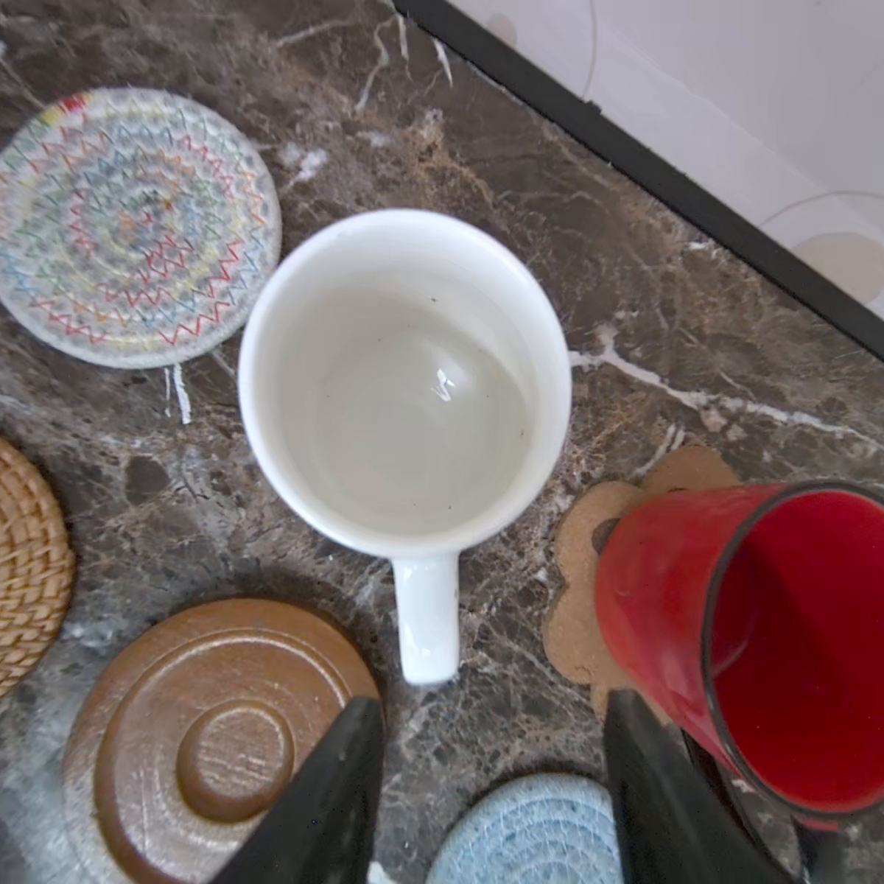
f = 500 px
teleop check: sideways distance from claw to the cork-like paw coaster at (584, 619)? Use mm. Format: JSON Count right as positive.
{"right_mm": 41}
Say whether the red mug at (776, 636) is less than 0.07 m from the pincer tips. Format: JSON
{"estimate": false}
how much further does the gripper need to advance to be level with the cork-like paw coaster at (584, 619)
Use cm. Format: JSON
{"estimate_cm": 9.8}
